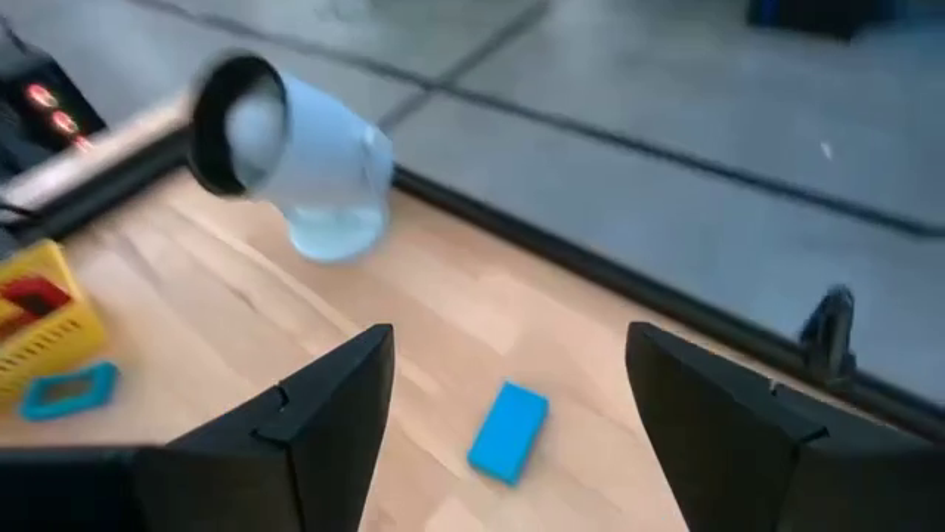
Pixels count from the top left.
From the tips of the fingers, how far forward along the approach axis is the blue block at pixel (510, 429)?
About 6.7 in.
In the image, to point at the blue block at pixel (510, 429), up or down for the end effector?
Down.
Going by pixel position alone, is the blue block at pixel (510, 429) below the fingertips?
Yes.
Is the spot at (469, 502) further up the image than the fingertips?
No.
